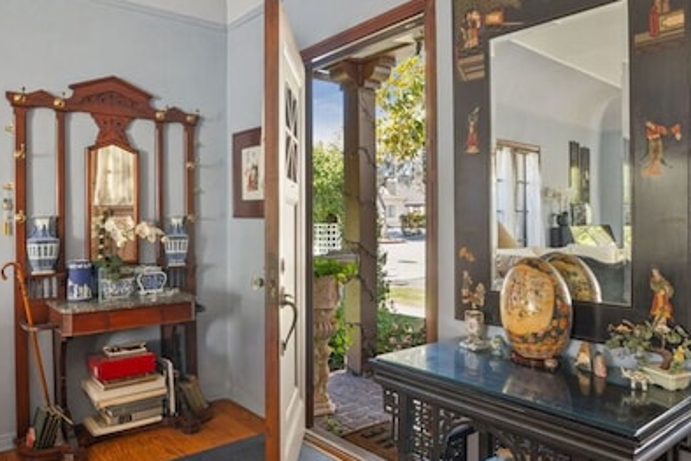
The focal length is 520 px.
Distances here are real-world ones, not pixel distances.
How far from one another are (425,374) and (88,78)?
8.57ft

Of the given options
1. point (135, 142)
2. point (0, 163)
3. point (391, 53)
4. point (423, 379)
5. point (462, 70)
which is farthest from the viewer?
point (391, 53)

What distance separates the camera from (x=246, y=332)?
11.4ft

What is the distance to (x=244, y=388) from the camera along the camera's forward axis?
137 inches

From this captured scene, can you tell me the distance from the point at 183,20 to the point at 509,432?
3.12 metres

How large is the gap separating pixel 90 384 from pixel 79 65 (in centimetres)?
189

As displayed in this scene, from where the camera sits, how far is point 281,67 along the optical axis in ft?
6.98

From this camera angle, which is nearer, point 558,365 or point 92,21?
point 558,365

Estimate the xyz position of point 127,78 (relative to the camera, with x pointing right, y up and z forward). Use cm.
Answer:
(-139, 97, 314)

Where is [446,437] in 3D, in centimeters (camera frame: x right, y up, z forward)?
(32, -66, 171)

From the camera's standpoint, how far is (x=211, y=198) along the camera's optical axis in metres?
3.53

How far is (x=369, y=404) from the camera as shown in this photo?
3568 mm

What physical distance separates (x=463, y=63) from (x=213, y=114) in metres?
1.97

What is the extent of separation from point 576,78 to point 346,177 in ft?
7.55

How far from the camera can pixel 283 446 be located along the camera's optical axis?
7.23 feet

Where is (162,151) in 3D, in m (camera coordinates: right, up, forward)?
(-1.20, 0.52, 3.26)

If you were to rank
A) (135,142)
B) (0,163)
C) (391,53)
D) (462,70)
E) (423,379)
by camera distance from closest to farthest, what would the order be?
(423,379) → (462,70) → (0,163) → (135,142) → (391,53)

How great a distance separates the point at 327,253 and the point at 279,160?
6.09 feet

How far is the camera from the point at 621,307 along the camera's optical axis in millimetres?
1764

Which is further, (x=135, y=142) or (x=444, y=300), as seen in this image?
(x=135, y=142)

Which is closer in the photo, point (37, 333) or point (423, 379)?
point (423, 379)

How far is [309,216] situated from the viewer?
2960 millimetres

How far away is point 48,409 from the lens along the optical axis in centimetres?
270
